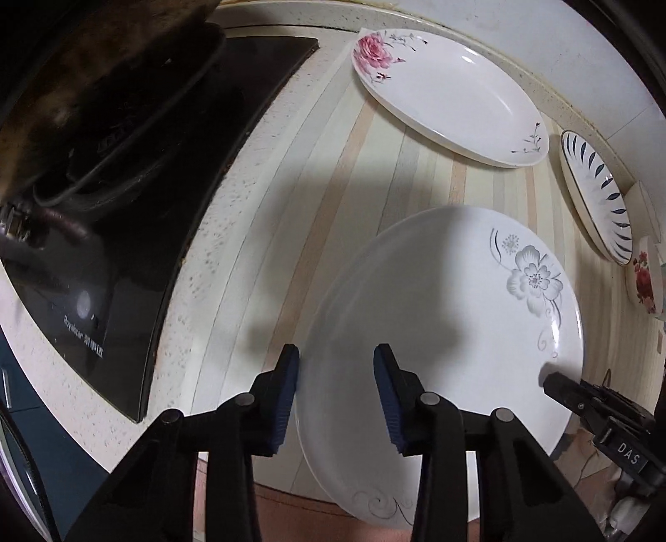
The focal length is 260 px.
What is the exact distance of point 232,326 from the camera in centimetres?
15.1

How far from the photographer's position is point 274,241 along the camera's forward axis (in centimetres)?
16.3

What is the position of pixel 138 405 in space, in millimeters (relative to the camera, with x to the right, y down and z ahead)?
(-145, 91, 129)

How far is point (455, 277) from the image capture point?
0.158m

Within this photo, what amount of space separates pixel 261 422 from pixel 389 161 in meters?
0.190

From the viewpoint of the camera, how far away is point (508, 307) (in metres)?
0.161

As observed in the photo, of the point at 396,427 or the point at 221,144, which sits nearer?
the point at 396,427

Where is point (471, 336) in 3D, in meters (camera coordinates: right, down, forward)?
(0.094, 0.037, 0.156)

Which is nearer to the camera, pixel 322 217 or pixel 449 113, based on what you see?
pixel 322 217

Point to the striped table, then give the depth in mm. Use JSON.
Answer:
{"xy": [316, 200], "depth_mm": 170}

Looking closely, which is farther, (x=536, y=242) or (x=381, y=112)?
(x=381, y=112)

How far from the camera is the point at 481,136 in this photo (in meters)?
0.197

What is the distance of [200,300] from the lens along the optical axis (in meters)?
0.152

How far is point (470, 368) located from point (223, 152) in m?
0.247

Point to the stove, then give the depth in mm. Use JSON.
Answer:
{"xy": [125, 209], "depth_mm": 156}

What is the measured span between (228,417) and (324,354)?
0.065m

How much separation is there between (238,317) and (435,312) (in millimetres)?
126

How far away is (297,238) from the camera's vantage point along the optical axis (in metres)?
0.164

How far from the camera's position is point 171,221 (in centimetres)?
15.7
